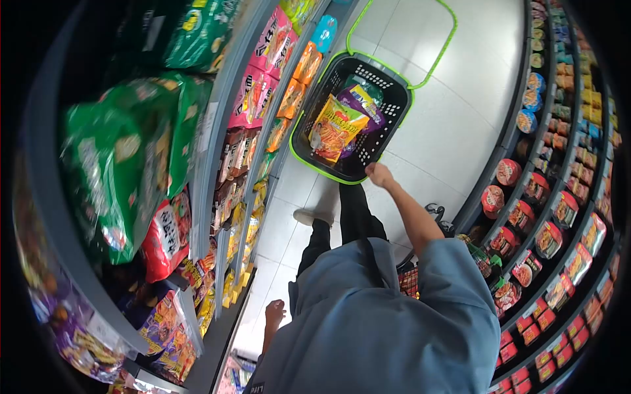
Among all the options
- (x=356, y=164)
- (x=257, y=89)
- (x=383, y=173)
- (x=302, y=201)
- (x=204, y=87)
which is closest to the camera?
(x=204, y=87)

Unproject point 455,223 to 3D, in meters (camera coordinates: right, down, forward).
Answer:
(1.045, 0.234, 1.289)

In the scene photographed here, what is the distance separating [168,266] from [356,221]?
0.564 metres

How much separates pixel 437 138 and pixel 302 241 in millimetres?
1242

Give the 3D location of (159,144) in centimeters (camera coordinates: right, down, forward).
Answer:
(-19.7, -6.0, 18.2)

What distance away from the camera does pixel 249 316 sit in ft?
6.842

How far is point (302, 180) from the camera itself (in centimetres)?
132.4

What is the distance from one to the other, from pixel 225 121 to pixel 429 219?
490 mm

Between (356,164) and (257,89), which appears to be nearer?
(257,89)

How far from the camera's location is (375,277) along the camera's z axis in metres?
0.453

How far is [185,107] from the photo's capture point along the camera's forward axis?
21.3 cm

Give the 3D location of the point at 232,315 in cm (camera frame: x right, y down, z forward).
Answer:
(-65.2, 89.9, 118.0)

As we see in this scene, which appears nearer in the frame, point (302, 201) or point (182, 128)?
point (182, 128)

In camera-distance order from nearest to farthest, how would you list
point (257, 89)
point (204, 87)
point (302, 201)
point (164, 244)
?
point (204, 87) < point (164, 244) < point (257, 89) < point (302, 201)

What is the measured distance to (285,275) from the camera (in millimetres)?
1739

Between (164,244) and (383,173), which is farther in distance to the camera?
(383,173)

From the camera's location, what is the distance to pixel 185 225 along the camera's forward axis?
391mm

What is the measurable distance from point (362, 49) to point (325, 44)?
0.361 meters

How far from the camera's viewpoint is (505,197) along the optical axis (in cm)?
100.6

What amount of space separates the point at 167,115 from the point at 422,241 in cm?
50.5

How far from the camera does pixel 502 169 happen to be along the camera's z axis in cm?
100.1

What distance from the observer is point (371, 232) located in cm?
59.5

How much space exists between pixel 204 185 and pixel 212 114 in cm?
16.2
